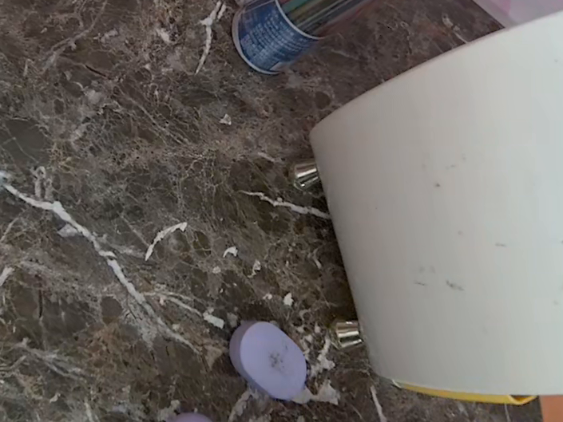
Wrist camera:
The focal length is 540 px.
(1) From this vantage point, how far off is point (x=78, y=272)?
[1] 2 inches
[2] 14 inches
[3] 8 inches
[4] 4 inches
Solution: [2] 14 inches
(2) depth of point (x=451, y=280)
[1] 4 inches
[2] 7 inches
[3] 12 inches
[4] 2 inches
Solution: [3] 12 inches
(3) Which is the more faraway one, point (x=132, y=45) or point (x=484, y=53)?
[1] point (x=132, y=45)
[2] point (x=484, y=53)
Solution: [1] point (x=132, y=45)
